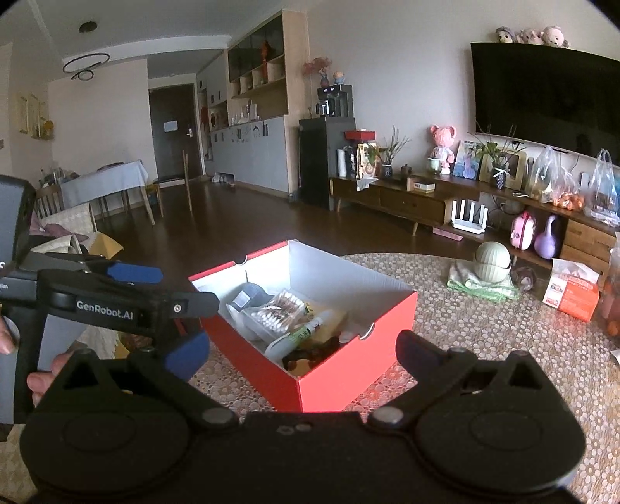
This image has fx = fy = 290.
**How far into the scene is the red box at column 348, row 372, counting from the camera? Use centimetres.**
about 29.8 cm

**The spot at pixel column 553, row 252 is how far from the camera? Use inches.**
about 47.1 in

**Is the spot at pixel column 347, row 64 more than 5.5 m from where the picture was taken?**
no

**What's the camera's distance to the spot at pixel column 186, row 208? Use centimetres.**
about 342.7 cm

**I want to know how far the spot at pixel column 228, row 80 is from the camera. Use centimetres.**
about 368.9 cm

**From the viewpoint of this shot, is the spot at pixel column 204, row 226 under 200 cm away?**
no

